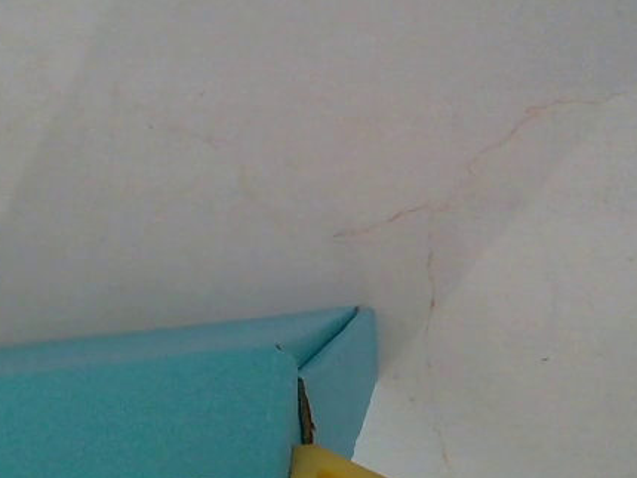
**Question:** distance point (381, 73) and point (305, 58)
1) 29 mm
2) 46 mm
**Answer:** 1)

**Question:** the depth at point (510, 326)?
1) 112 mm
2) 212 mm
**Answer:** 2)

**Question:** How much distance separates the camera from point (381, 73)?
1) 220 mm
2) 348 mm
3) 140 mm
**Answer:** 1)

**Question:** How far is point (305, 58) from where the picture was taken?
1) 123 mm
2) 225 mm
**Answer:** 2)

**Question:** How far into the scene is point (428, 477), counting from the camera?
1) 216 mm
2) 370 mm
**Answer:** 1)

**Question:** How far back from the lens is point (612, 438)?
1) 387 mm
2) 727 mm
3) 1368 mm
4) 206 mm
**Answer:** 4)

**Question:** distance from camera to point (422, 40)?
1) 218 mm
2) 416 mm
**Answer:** 1)

